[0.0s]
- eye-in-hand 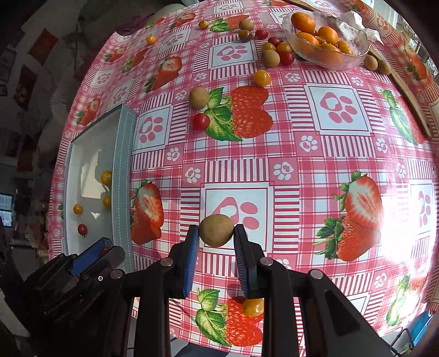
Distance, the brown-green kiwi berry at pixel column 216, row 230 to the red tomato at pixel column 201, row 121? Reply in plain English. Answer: Straight-line distance, the brown-green kiwi berry at pixel column 216, row 230 to the red tomato at pixel column 201, row 121: 123mm.
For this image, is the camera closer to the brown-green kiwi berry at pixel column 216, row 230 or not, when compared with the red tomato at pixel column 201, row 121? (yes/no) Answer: yes
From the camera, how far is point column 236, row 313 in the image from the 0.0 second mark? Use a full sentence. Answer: The picture puts point column 236, row 313 in the image from the 0.0 second mark at a depth of 148mm.
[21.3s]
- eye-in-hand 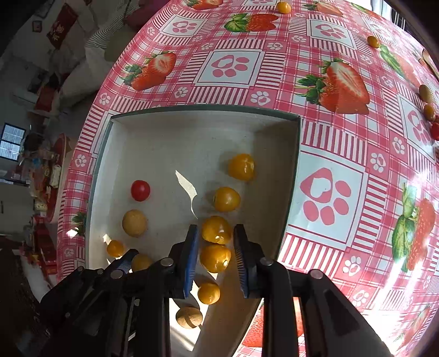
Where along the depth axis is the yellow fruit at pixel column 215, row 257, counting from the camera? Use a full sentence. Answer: The yellow fruit at pixel column 215, row 257 has a depth from the camera of 116mm.
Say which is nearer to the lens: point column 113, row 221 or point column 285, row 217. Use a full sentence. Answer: The nearer to the camera, of point column 113, row 221 and point column 285, row 217, is point column 285, row 217.
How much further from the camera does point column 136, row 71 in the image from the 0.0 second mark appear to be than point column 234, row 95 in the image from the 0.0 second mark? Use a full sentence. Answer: Seen from the camera, point column 136, row 71 in the image from the 0.0 second mark lies further off than point column 234, row 95 in the image from the 0.0 second mark by about 99mm.
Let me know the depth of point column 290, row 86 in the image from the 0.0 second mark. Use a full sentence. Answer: From the lens, point column 290, row 86 in the image from the 0.0 second mark is about 161mm away.
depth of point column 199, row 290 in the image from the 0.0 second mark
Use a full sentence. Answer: Seen from the camera, point column 199, row 290 in the image from the 0.0 second mark lies at a depth of 167mm.
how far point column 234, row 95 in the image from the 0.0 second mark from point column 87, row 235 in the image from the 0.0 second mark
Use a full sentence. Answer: Measured in 3D, the distance from point column 234, row 95 in the image from the 0.0 second mark to point column 87, row 235 in the image from the 0.0 second mark is 348mm.
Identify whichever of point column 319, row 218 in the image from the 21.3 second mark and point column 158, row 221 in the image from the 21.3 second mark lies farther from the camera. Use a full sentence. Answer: Of point column 319, row 218 in the image from the 21.3 second mark and point column 158, row 221 in the image from the 21.3 second mark, the one farther from the camera is point column 158, row 221 in the image from the 21.3 second mark.
